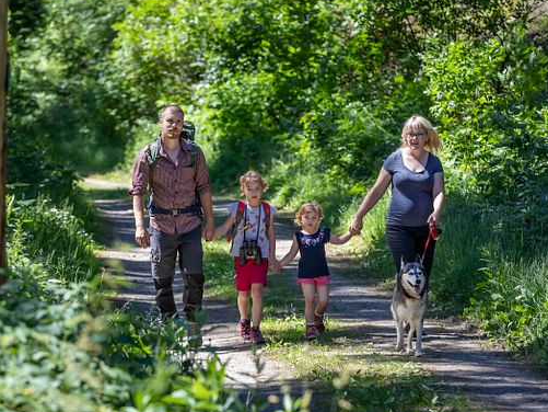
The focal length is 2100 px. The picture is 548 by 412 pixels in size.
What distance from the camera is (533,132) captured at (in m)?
27.3

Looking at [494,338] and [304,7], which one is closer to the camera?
[494,338]

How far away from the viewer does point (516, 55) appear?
103 feet

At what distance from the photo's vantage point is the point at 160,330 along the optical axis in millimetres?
15413

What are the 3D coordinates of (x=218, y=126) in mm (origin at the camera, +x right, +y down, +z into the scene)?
(-1262, -1794, 47519)

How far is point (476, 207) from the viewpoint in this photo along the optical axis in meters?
26.5

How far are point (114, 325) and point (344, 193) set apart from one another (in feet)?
62.1

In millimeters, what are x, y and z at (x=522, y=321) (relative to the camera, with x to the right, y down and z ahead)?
(2256, 1049, 19122)

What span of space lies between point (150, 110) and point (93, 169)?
2.56 m

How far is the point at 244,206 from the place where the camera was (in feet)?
63.3

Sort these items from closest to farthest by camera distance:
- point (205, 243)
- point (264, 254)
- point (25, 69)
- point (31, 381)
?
1. point (31, 381)
2. point (264, 254)
3. point (205, 243)
4. point (25, 69)

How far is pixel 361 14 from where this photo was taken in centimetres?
3830

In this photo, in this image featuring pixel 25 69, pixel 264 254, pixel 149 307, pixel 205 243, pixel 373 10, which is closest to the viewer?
pixel 264 254

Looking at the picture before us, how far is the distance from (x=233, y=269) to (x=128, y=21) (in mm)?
31448

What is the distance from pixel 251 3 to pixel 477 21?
12790mm

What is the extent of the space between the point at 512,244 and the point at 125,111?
43.4 meters

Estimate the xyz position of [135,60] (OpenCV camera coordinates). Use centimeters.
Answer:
(-398, -415, 6014)

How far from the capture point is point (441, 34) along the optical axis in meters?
35.8

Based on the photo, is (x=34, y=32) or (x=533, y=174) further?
(x=34, y=32)

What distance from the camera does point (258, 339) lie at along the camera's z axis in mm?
19141

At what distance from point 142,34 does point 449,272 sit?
34314 mm

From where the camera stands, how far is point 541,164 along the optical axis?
1025 inches

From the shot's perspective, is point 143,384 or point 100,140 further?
point 100,140
